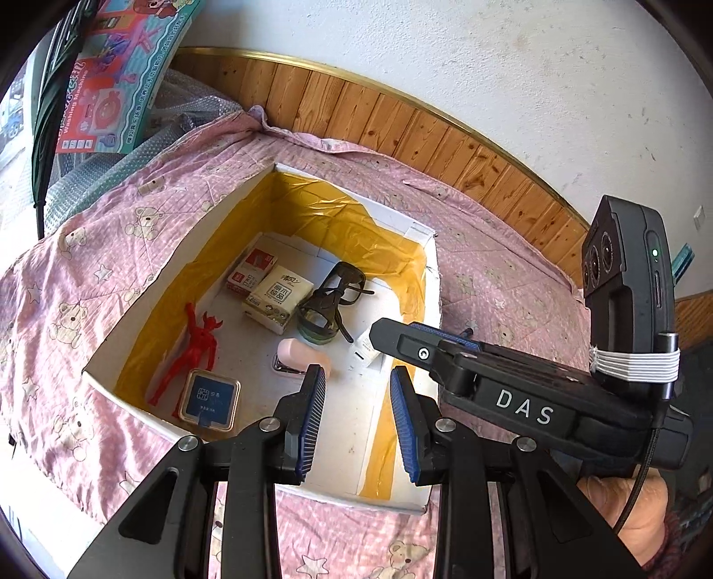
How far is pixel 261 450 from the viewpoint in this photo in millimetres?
67

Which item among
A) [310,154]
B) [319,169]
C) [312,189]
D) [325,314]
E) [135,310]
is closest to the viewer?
[135,310]

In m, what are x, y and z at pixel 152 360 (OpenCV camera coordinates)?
(-0.179, 0.051, 0.187)

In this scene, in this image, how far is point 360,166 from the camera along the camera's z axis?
0.622 meters

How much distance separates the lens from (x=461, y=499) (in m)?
0.048

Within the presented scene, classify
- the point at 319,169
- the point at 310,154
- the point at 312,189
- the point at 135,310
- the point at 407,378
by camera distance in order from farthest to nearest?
1. the point at 310,154
2. the point at 319,169
3. the point at 312,189
4. the point at 135,310
5. the point at 407,378

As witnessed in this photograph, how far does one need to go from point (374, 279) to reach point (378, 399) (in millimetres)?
180

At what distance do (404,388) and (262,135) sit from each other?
0.712 m

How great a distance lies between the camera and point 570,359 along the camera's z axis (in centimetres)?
51.1

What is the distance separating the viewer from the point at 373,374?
31.5 centimetres

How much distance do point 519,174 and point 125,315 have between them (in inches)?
32.37

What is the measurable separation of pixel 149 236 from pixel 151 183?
0.491ft

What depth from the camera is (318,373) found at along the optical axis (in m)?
0.113

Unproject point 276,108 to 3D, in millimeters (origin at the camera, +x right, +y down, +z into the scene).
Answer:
(-209, -509, 568)

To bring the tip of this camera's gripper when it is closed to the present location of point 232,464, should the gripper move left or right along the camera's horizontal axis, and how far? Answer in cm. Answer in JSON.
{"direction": "left", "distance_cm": 3.3}

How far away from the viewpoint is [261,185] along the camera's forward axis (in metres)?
0.295

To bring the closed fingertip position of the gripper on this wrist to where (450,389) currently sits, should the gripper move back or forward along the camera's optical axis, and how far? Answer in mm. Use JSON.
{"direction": "back", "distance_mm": 42}

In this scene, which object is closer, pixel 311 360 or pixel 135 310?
pixel 135 310

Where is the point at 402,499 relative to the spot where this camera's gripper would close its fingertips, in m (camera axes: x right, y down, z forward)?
(0.031, 0.099, 0.018)

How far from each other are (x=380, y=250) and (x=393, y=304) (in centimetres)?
8.1

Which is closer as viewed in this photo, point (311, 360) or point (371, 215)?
point (311, 360)

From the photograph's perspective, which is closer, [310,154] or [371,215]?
[371,215]

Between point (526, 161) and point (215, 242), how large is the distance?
743 millimetres

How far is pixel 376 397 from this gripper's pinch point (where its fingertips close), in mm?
184

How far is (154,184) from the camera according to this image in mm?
356

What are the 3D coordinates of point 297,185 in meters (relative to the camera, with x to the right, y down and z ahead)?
(-0.073, -0.145, 0.316)

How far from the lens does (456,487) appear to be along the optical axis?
0.052 metres
